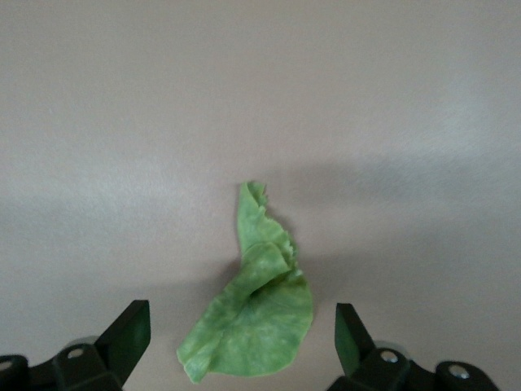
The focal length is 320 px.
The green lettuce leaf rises 2.1 cm from the tabletop.
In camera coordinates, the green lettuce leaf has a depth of 23.1 cm.
